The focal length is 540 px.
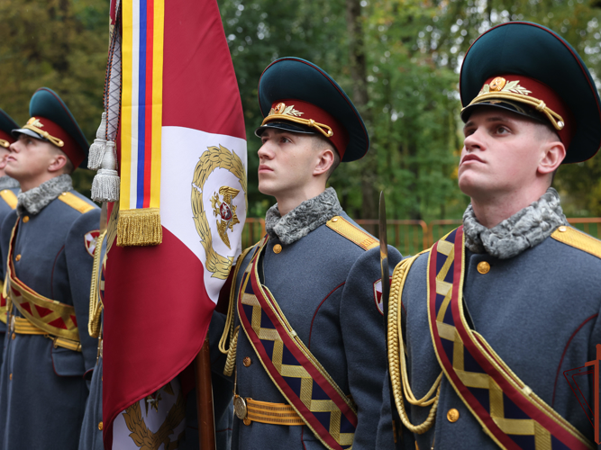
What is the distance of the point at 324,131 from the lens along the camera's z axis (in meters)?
2.79

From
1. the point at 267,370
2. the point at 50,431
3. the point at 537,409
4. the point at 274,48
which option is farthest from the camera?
the point at 274,48

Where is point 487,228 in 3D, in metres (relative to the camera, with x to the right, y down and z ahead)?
(0.63, 0.01, 1.85)

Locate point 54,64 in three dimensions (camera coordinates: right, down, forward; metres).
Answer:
(-5.90, -3.86, 13.09)

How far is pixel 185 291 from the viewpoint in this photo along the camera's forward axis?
2630mm

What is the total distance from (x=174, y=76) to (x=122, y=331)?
1306 millimetres

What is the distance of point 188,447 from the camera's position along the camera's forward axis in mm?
2986

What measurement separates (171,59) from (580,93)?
1917 mm

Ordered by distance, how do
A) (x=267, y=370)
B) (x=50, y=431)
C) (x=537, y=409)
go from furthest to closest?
(x=50, y=431) > (x=267, y=370) > (x=537, y=409)

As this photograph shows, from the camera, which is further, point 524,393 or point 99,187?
point 99,187

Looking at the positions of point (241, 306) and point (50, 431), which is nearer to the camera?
point (241, 306)

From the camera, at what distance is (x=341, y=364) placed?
2453 mm

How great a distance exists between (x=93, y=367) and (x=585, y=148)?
3.12 m

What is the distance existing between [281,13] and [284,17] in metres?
0.15

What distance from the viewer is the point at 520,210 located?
71.0 inches

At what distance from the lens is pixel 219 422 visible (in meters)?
3.23

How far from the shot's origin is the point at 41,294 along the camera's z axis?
3.92 meters

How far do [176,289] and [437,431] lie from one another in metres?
1.39

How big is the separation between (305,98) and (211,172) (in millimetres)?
634

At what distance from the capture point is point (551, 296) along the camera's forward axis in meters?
1.68

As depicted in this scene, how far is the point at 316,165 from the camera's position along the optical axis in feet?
9.20

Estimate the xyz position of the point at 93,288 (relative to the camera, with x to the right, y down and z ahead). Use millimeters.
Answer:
(-1336, 410, 3517)

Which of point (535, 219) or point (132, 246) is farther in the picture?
point (132, 246)
